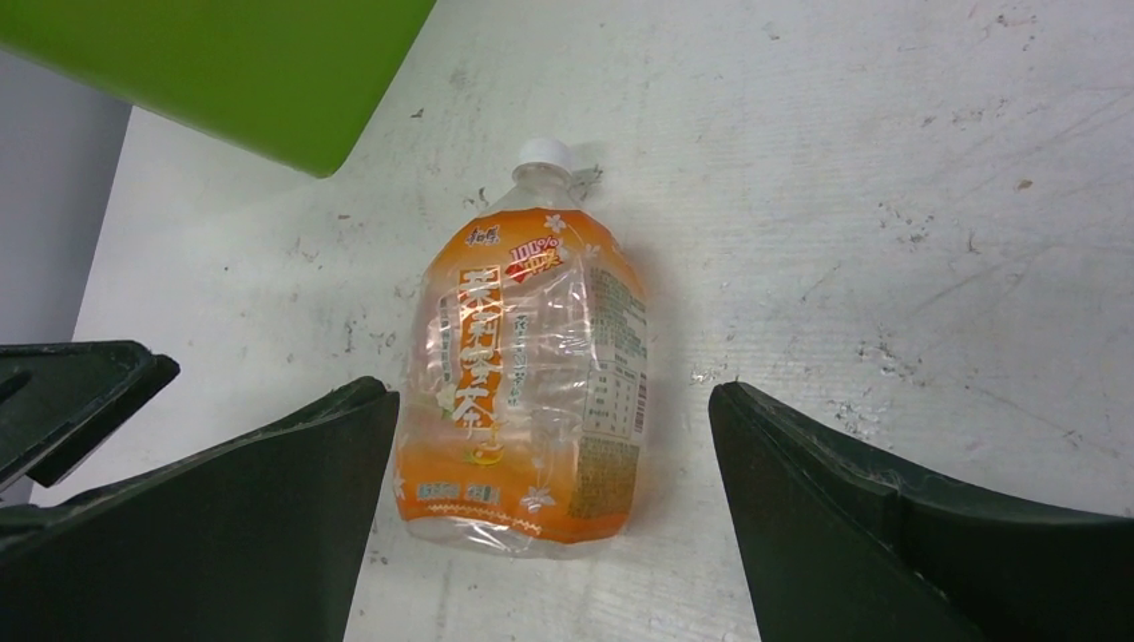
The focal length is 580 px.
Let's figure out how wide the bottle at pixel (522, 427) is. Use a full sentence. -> Side to side, the width of the bottle at pixel (522, 427) is about 109 millimetres.
